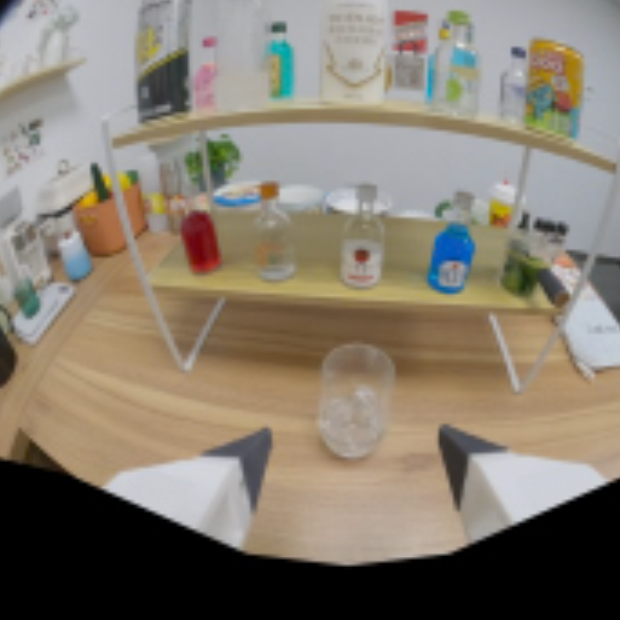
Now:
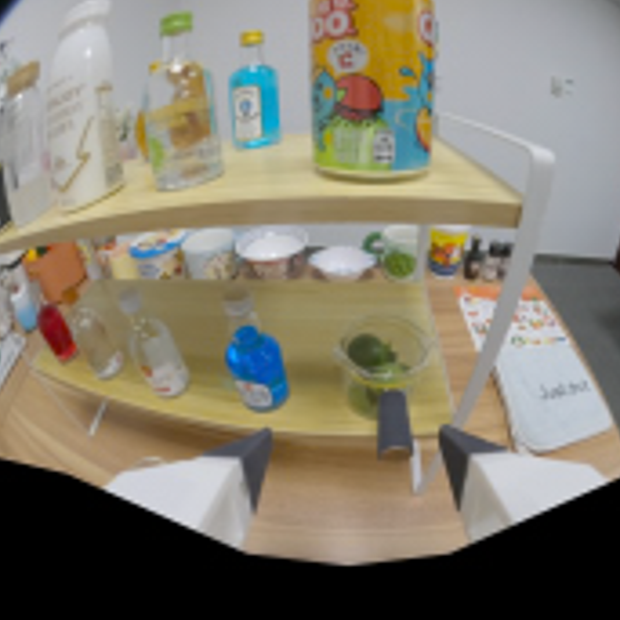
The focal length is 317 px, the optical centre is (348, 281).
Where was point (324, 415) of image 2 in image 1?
[492, 295]
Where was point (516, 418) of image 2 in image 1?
[575, 342]
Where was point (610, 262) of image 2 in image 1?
[618, 262]
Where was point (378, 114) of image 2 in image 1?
[570, 111]
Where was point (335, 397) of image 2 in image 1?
[493, 286]
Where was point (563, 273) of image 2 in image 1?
hidden
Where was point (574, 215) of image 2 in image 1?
[588, 214]
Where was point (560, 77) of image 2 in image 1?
hidden
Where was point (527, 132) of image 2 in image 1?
hidden
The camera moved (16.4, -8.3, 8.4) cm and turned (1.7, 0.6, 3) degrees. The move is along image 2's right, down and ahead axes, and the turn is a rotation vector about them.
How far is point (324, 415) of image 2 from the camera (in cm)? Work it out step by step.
Same point in image 1: (492, 295)
Lens distortion: too large to triangulate
Depth ≈ 22.2 cm
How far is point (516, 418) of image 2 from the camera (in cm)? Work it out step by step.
Same point in image 1: (575, 342)
Lens distortion: too large to triangulate
Depth ≈ 34.5 cm
